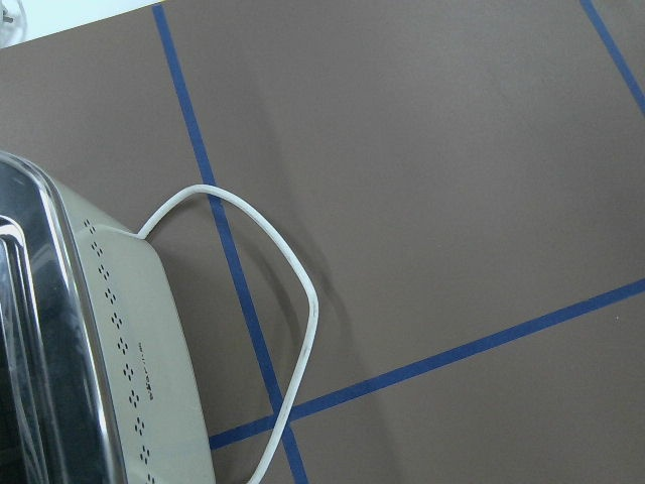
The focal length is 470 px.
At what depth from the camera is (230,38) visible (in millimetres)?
447

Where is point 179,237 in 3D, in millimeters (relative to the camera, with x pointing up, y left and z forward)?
(6, 123, 402)

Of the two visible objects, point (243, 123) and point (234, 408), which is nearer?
point (234, 408)

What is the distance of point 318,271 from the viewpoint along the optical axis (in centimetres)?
39.7

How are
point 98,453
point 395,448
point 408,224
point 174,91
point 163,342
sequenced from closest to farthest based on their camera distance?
point 98,453 → point 163,342 → point 395,448 → point 408,224 → point 174,91

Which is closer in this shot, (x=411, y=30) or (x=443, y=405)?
(x=443, y=405)

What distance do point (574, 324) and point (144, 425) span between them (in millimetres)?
338

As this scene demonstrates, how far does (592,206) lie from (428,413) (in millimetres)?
231

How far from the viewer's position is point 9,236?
0.691 feet

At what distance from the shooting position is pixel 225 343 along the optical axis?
38.3cm

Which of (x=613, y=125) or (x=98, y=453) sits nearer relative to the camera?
(x=98, y=453)

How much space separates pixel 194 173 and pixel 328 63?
0.537ft

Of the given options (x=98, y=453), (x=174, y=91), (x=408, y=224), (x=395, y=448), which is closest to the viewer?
(x=98, y=453)

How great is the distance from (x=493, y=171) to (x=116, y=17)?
0.386 meters

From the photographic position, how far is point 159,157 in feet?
1.375

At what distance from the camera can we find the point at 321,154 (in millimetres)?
421

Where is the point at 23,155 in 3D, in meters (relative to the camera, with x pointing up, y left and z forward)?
(0.079, 0.268, 0.419)

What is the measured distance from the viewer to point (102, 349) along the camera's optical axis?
21.2cm

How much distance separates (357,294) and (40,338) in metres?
0.244

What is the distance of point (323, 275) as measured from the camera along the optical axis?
1.300ft

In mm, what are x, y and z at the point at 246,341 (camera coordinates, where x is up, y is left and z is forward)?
(-80, 62, 383)

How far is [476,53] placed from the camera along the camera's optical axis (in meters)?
0.446

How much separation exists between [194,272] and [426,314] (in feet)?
0.651
